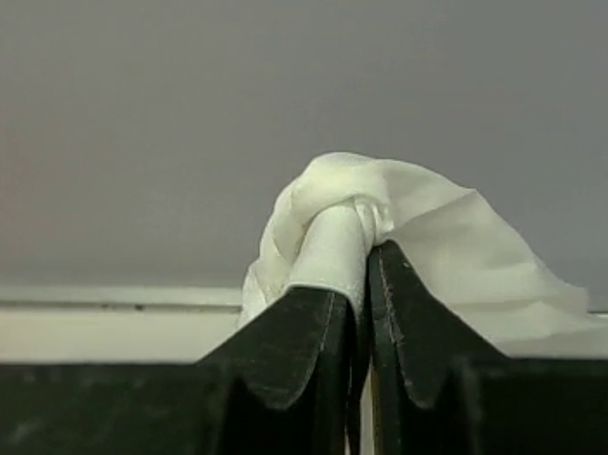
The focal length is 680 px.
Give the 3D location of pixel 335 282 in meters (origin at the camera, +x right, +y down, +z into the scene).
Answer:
(0.005, 0.009, 0.114)

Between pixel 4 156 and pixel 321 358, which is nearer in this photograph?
pixel 321 358

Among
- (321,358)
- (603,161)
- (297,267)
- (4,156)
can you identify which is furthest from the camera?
(4,156)

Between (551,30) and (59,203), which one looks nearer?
(551,30)

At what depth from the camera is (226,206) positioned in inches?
24.10

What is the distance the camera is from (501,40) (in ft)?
1.461

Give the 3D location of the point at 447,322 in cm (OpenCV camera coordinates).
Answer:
(2.0, 1.3, 9.5)

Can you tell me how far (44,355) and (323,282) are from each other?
638 mm

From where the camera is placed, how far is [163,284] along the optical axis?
71.8cm

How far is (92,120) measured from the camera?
1.784 feet

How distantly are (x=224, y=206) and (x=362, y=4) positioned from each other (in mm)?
244

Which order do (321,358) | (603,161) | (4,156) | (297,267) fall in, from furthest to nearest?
(4,156) → (603,161) → (297,267) → (321,358)

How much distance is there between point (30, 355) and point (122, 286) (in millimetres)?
104

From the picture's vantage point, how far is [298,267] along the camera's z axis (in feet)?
0.411

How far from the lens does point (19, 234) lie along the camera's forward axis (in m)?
0.675

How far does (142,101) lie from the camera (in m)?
0.523

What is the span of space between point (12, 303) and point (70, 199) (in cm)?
17.7

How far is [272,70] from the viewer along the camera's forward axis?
485mm

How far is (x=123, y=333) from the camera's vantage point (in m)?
0.695

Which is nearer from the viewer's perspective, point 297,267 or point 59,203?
point 297,267

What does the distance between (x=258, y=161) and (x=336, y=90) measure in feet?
0.334

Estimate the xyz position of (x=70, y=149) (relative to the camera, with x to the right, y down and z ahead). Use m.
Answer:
(-0.191, -0.065, 0.574)

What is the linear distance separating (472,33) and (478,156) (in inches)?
4.72
